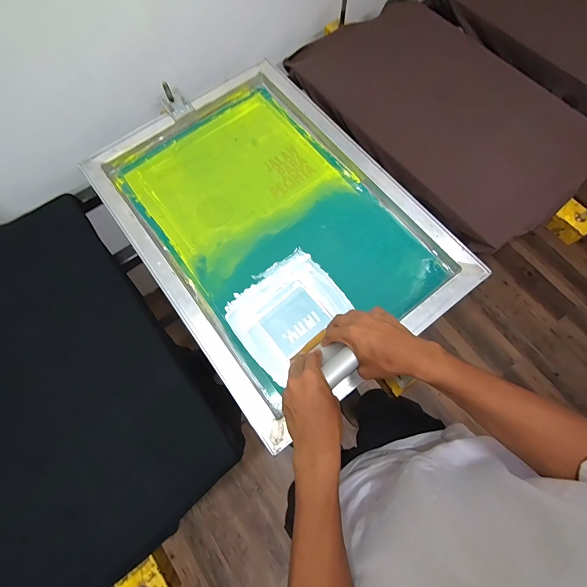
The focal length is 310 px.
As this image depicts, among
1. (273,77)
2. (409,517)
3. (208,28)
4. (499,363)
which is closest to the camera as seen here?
(409,517)

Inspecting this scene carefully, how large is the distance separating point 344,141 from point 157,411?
617mm

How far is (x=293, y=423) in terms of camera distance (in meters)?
0.37

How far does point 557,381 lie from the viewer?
52.82 inches

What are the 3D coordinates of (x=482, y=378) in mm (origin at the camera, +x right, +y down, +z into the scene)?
(214, 96, 353)

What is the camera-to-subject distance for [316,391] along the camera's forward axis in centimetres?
37.4

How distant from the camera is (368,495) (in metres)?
0.45

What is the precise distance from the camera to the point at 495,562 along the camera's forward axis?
224 millimetres

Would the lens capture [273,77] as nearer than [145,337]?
No

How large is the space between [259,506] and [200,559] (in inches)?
10.54

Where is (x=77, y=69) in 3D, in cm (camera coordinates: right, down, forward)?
(-53.8, -55.7, 77.6)

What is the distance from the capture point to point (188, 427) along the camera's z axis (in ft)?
1.83

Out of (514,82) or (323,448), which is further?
(514,82)

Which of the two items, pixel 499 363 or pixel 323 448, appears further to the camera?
pixel 499 363

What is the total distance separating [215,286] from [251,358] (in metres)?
0.15

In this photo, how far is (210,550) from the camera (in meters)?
1.14

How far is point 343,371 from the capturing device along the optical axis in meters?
0.41

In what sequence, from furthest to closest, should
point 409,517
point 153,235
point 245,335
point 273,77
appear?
point 273,77, point 153,235, point 245,335, point 409,517

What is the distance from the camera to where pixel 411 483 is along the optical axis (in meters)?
0.35

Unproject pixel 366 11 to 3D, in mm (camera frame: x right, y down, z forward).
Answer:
(236, -908, 1006)

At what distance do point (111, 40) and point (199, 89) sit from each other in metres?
0.23

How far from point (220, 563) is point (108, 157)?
1.35 m

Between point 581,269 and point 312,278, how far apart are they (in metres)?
1.65
